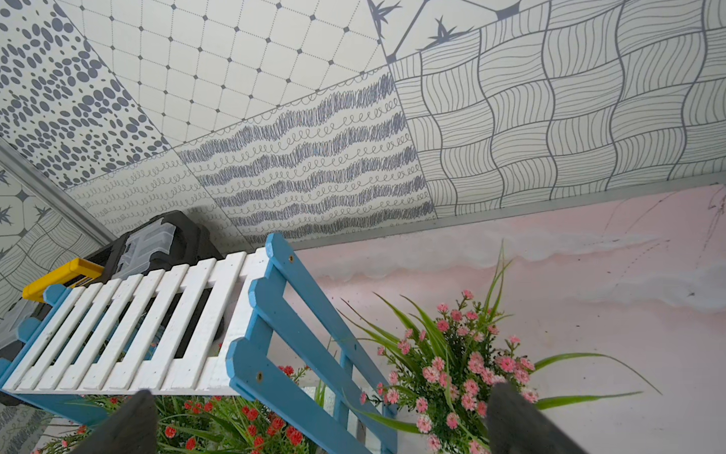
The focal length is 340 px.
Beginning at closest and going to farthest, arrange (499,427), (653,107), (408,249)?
(499,427) → (653,107) → (408,249)

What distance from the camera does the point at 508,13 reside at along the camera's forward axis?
0.391 metres

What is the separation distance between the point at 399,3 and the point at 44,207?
858 millimetres

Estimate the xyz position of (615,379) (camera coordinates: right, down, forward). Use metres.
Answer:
(0.246, 0.140, 0.382)

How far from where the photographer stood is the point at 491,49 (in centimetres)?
41.8

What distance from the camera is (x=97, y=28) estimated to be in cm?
43.9

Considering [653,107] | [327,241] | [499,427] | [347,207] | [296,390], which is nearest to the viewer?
[499,427]

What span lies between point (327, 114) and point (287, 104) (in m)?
0.063

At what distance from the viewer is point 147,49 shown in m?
0.453

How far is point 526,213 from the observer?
56.0cm

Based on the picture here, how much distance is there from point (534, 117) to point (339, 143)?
26.4cm

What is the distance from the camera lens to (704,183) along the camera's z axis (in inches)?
19.19

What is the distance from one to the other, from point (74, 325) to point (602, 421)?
0.512 m

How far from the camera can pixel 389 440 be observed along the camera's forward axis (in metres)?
0.381

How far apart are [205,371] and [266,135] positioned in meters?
0.402

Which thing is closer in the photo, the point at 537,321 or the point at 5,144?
the point at 537,321

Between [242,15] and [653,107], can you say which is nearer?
[242,15]

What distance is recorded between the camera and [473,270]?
513 millimetres

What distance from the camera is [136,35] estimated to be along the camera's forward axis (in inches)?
17.35

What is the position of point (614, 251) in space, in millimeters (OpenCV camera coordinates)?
(302, 26, 465)

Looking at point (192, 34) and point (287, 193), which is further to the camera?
point (287, 193)

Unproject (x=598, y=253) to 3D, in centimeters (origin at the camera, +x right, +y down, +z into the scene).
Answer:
(28.8, 2.9, 47.0)

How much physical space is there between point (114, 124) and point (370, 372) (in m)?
0.588
